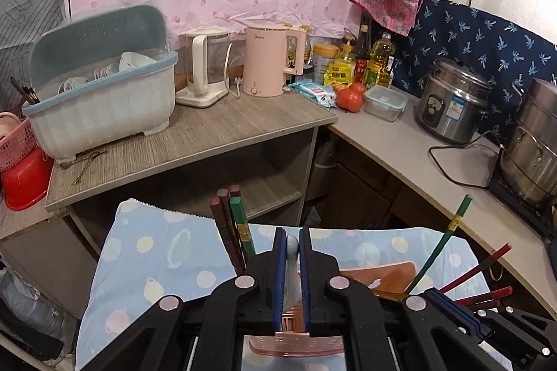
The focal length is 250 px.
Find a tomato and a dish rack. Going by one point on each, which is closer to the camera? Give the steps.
Tomato: pixel (351, 100), depth ≈ 80.5 cm
Dish rack: pixel (116, 105), depth ≈ 42.7 cm
Compare the depths: 42.7 < 80.5
Answer: dish rack
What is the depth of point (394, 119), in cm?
81.0
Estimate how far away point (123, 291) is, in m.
0.29
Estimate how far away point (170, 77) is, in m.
0.50
